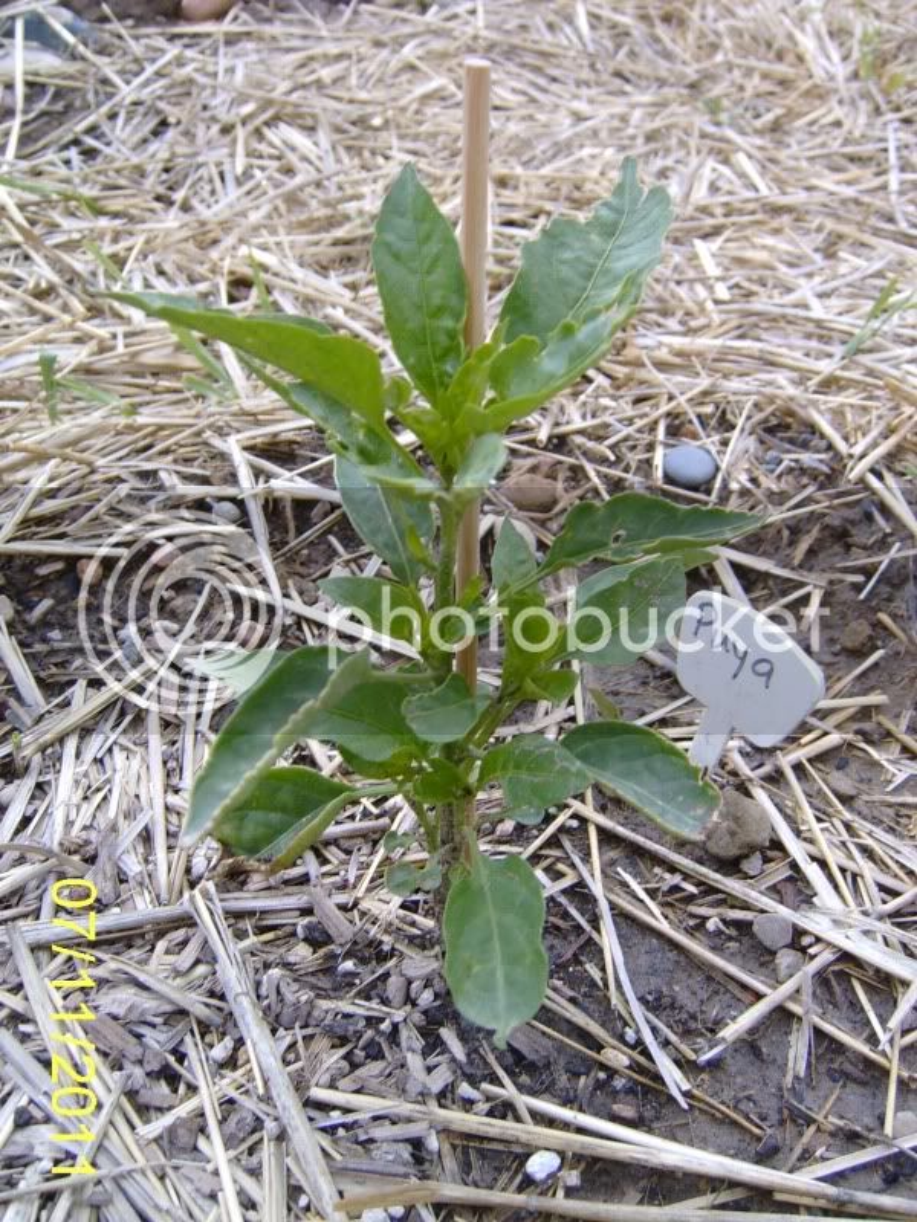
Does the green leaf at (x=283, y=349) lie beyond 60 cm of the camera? no
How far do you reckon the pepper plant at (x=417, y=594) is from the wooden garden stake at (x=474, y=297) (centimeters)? 9.0 cm
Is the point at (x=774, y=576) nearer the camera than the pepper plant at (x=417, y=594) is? no
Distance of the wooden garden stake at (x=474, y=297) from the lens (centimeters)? 48.8 cm
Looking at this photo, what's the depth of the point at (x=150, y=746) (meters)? 0.659 m
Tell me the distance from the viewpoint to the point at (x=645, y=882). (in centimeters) 62.1 cm
